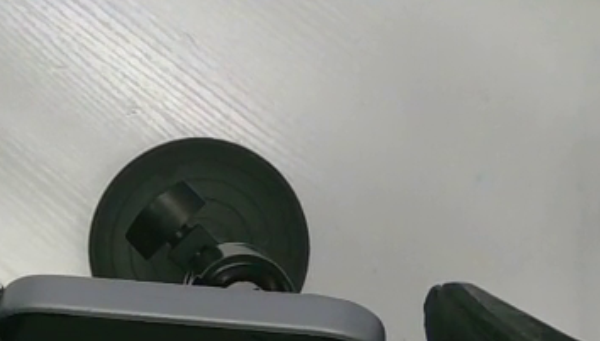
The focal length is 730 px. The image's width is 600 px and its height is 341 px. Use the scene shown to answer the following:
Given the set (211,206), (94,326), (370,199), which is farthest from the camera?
(370,199)

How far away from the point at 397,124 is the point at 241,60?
0.298 ft

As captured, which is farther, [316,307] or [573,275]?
[573,275]

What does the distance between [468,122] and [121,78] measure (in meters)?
0.189

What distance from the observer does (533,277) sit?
413mm

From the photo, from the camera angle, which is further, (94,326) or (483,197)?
(483,197)

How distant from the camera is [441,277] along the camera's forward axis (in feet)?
1.325

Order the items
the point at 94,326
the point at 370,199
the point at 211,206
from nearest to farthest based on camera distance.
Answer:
the point at 94,326
the point at 211,206
the point at 370,199

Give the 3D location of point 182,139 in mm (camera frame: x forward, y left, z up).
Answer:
(375, 62, 16)

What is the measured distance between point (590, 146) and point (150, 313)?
14.13 inches

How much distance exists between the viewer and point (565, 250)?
16.43 inches

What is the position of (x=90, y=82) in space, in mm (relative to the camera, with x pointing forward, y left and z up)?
(374, 109, 46)

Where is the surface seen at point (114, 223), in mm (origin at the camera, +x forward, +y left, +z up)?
(365, 95, -27)

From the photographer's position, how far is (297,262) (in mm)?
377

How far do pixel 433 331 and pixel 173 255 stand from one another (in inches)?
9.04

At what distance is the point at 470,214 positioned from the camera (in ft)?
1.339

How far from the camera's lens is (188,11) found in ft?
1.261

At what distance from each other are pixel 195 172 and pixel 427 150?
12.7 centimetres

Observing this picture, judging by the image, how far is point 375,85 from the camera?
0.401 metres

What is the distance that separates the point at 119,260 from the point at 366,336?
26.5 cm

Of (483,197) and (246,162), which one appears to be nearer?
(246,162)

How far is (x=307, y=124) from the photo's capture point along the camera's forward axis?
1.292 feet

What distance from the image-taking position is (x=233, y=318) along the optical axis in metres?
0.117
